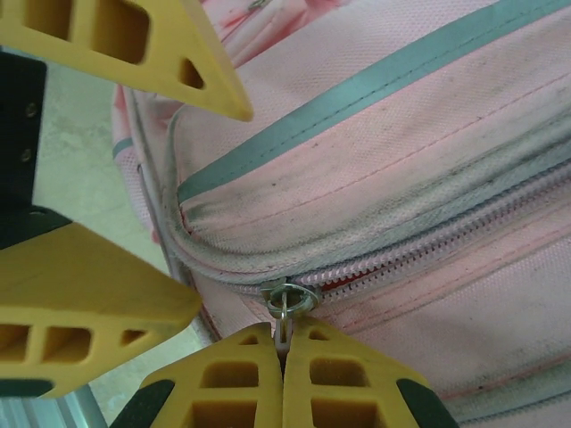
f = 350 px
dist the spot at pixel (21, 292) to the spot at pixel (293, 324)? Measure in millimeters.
~65 mm
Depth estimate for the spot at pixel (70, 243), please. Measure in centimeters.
Its depth is about 10.9 cm.
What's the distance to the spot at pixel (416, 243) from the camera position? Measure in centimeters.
I'd say 9.1 cm.
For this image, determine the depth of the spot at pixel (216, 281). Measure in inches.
It's 4.0 in away.
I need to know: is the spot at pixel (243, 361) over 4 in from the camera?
no
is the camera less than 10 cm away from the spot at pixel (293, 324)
yes
